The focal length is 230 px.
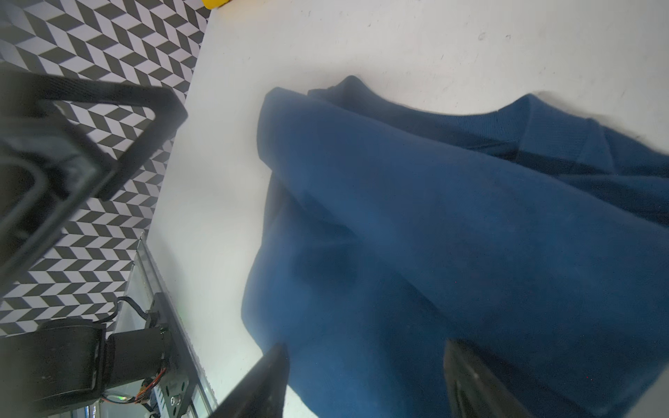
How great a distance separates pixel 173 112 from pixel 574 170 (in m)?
0.21

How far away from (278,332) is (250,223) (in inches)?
5.70

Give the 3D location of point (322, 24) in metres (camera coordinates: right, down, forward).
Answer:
(-0.019, -0.183, 0.242)

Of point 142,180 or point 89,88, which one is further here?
point 142,180

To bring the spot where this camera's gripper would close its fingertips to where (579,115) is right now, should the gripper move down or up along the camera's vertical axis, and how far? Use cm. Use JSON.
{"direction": "up", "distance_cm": 9.7}

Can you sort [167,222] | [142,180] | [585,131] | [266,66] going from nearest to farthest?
[585,131] < [266,66] < [167,222] < [142,180]

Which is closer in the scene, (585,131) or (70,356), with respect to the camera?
(585,131)

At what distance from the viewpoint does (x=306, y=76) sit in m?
0.24

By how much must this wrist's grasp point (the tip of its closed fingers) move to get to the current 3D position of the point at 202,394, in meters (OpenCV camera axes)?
(-0.165, 0.143, 0.175)

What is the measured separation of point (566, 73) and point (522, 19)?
4.3 cm

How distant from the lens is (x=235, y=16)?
373 millimetres

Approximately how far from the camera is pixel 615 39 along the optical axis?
0.11 metres

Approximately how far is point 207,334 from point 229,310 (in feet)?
0.17

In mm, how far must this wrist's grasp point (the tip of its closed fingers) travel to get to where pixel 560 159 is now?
128

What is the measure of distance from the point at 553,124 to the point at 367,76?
0.13 metres

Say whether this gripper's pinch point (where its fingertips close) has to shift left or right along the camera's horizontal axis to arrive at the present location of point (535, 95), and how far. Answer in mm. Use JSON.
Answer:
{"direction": "right", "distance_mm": 100}

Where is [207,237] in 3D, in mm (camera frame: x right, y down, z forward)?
(-181, 29, 316)

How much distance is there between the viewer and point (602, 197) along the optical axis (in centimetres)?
10.3

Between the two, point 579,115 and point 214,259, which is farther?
point 214,259

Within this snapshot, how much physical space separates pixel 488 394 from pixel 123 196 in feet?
2.21

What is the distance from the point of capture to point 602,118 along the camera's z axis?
0.11 metres

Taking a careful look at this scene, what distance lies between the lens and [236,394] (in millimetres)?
65

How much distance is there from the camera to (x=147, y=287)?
439mm

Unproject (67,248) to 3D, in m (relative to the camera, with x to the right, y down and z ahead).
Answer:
(-0.566, 0.066, 0.483)

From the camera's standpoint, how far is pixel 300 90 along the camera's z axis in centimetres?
24.7

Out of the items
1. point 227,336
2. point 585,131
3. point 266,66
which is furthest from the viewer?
point 266,66

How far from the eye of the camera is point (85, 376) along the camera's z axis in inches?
10.22
